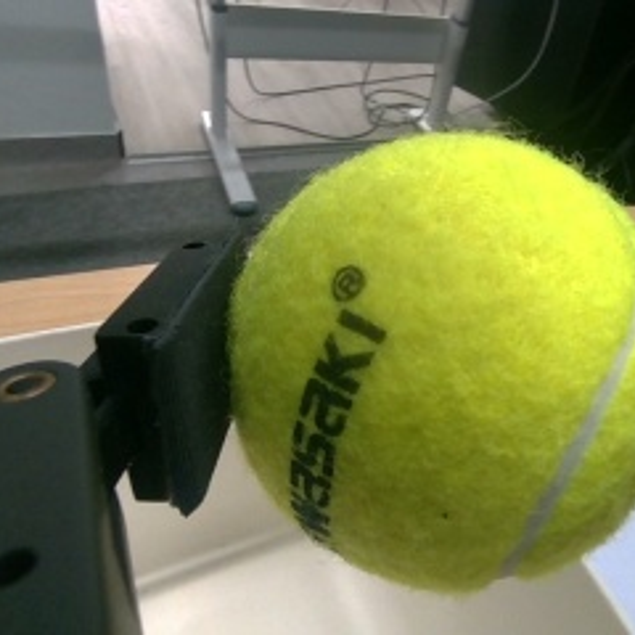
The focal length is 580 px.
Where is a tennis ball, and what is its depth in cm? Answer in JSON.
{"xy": [456, 358], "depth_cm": 6.9}
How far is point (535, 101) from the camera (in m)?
1.971
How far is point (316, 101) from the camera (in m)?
2.175
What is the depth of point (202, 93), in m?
2.031
